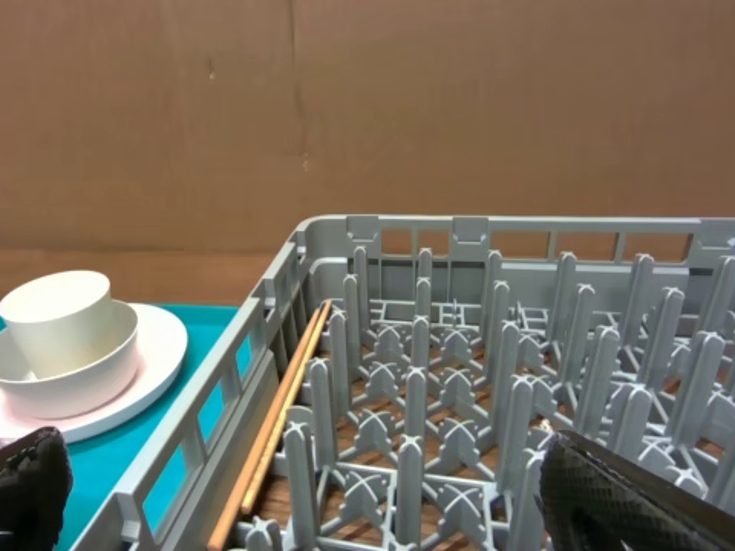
If this photo were placed immediately to the left of another photo, would the thin wooden stick near (x=224, y=525) be closer to the join than to this photo's outer edge? -> no
Swinging the camera right or left: which one points it more at the thin wooden stick near (x=224, y=525)? -> left
